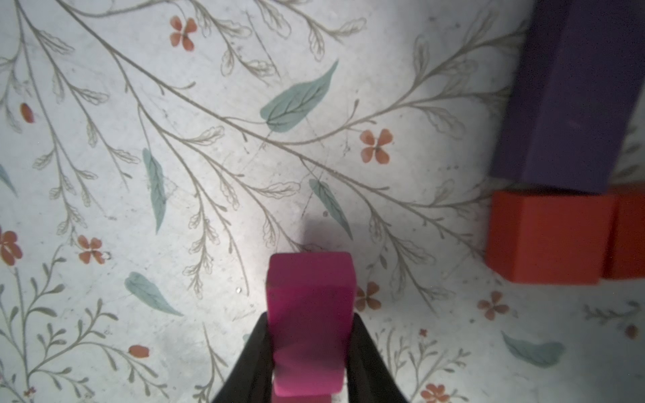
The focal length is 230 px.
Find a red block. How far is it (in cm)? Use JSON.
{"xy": [549, 230], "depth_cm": 7.5}
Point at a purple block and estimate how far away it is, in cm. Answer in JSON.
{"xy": [578, 80], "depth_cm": 6.7}
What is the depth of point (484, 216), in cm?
9.0
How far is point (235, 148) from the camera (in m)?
0.09
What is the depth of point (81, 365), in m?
0.12
